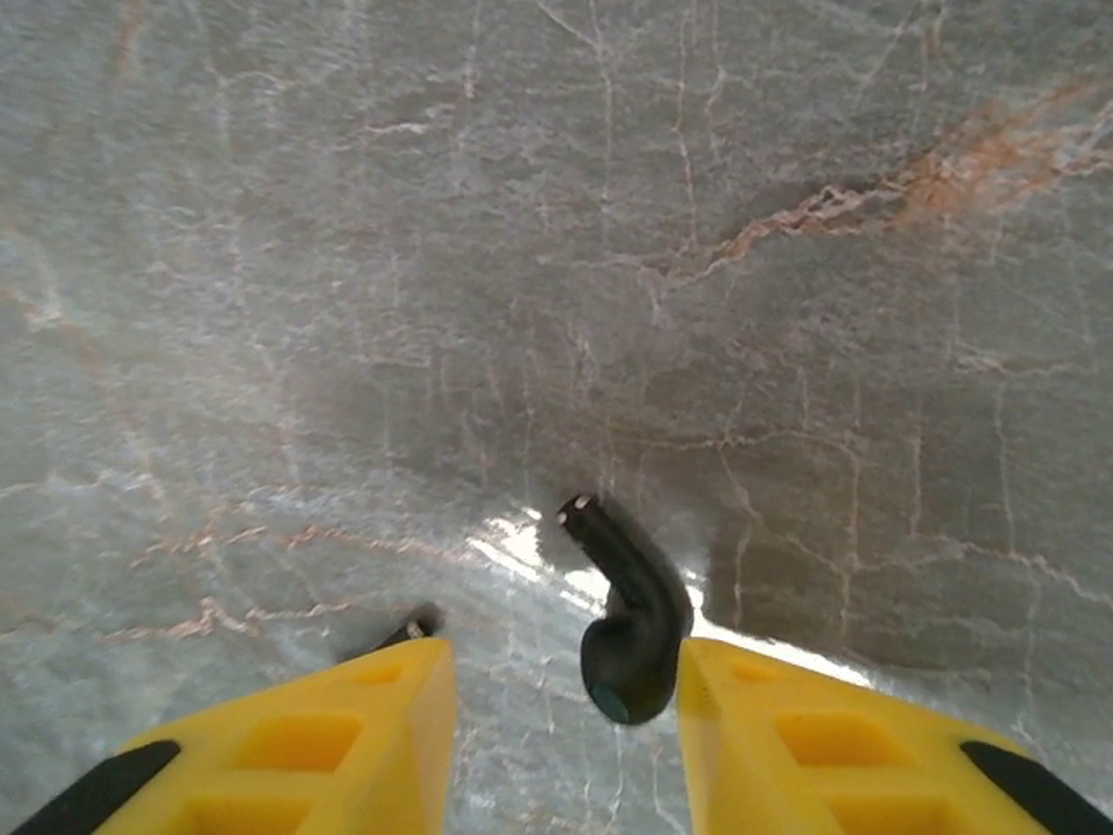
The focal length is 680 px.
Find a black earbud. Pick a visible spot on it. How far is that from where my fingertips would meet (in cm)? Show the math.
Where the fingertips would meet: pixel (566, 667), depth: about 9.3 cm
Black earbud: pixel (632, 647), depth: about 9.6 cm
Ahead = object depth - fingertip depth = 9.6 - 9.3 = 0.3 cm
Right of the fingertips: about 0.9 cm
Down from the fingertips: about -0.2 cm
Total distance = sqrt(ahead^2 + right^2 + down^2) = sqrt(0.3^2 + 0.9^2 + (-0.2)^2) = 1.0 cm
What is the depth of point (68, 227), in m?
0.123
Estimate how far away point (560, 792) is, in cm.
12.1
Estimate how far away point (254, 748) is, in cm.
6.7
